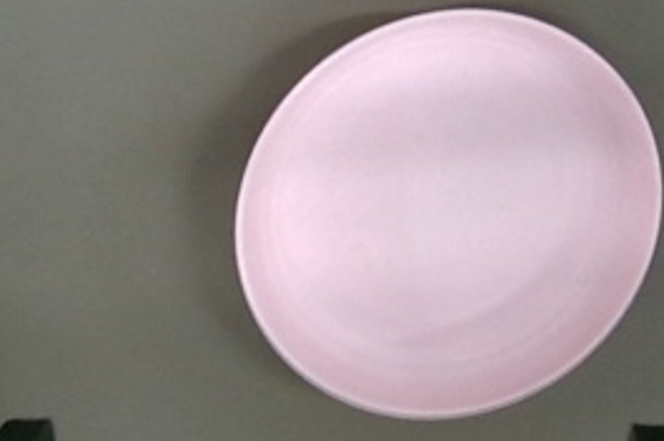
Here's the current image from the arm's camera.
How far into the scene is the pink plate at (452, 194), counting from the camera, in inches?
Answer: 18.2 in
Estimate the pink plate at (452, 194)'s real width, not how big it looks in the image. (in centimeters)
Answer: 19.9 cm
